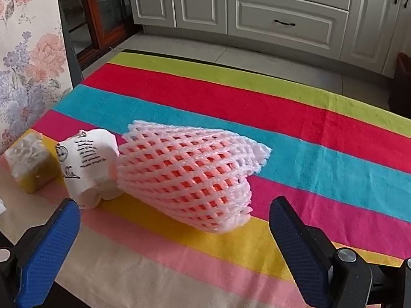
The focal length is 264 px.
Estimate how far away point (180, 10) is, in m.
1.67
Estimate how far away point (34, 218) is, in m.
0.23
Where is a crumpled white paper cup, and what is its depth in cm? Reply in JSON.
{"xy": [87, 166], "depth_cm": 21.1}
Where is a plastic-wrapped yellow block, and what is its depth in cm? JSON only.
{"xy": [31, 166], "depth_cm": 24.4}
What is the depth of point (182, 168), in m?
0.17
